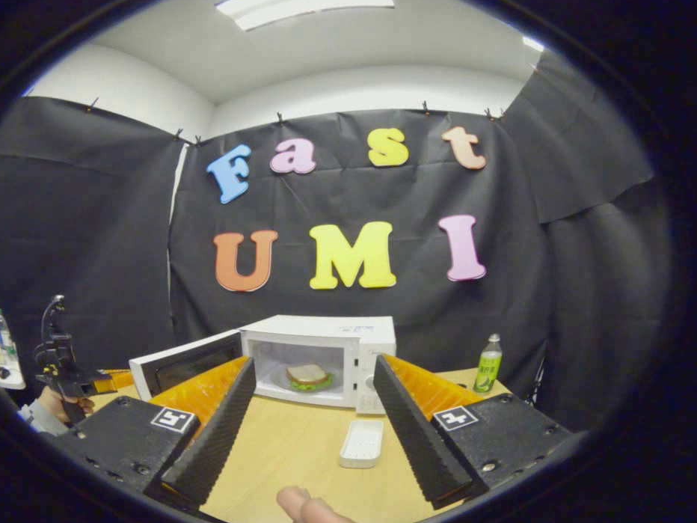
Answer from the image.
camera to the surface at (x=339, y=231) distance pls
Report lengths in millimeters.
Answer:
1046 millimeters
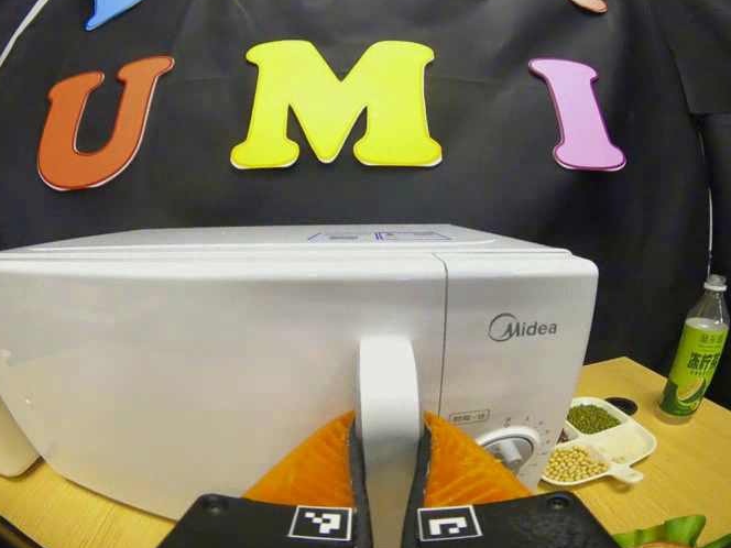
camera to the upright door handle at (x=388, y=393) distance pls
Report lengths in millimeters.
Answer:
109 millimeters
